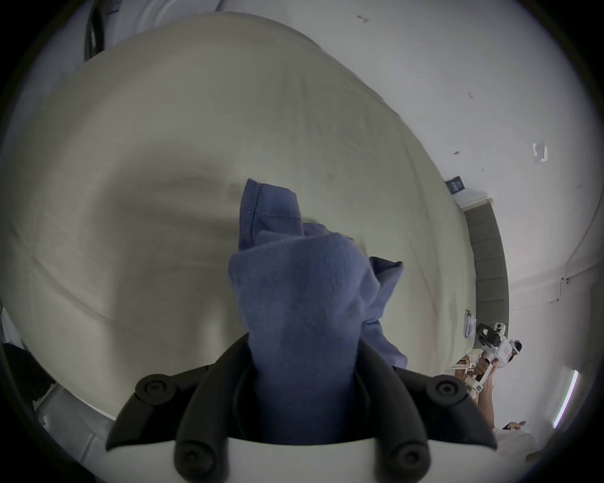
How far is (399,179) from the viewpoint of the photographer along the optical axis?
0.34 m

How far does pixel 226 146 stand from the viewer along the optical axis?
14.2cm

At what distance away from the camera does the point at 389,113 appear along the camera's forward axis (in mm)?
493

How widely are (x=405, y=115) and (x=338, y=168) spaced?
36.90 inches

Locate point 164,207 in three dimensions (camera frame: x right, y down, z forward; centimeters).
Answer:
(-10.4, -2.6, 10.7)

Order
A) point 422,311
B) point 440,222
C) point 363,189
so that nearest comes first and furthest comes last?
point 363,189
point 422,311
point 440,222

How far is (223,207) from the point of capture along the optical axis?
0.441 ft

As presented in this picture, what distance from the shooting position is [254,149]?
0.16m

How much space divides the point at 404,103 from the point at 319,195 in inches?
38.61

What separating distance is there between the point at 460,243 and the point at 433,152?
59.4cm

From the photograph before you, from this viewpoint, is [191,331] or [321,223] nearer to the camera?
[191,331]

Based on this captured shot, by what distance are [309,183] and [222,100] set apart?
0.14 m

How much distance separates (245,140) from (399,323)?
1.079 ft

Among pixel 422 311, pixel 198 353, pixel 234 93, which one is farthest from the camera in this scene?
pixel 422 311

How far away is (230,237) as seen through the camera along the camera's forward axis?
0.13m

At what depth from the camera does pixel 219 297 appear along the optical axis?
0.397ft

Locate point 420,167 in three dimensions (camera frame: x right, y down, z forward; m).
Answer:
(0.417, -0.263, 0.505)

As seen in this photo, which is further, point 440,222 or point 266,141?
point 440,222

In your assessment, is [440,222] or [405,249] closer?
[405,249]

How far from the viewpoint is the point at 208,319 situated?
0.369ft

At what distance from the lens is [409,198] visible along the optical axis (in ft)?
1.13

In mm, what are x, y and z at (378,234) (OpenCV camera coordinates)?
(111, -11, 245)

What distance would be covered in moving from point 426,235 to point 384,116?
385mm
